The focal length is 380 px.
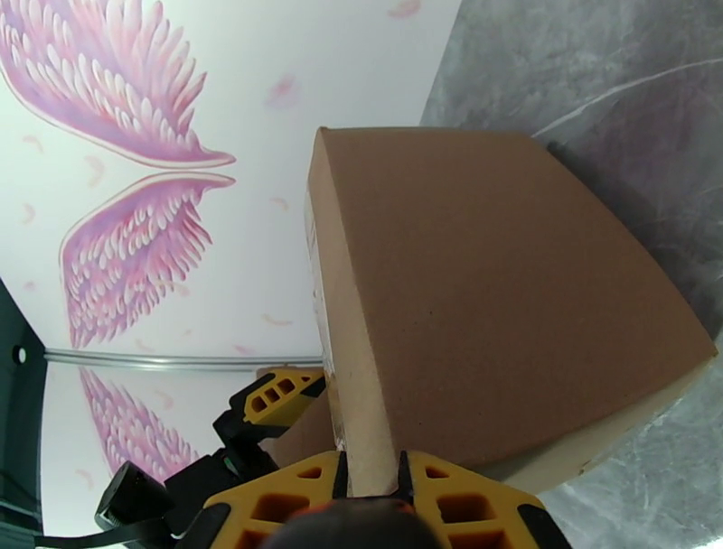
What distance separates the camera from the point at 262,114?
48.0cm

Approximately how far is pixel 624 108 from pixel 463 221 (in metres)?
0.155

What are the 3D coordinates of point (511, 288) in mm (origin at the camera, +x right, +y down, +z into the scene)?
(54, 5, 142)

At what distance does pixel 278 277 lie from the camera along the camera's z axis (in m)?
0.755

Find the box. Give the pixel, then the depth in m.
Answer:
[506,307], 0.136 m

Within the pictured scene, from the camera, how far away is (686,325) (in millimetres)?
125

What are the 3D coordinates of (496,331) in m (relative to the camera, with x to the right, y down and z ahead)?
(0.044, 0.020, 0.129)

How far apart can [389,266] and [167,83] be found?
0.458m

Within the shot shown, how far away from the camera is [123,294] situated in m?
0.714

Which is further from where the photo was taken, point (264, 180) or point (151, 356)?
point (151, 356)

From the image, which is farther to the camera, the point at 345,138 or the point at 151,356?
the point at 151,356

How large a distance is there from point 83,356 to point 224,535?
1.164 meters

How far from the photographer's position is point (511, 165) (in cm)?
20.9

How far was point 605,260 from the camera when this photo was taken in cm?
15.2

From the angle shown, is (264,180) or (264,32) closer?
(264,32)

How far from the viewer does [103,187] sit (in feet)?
1.655

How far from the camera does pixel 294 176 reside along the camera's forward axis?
22.61 inches

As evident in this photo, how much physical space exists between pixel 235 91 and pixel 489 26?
13.00 inches
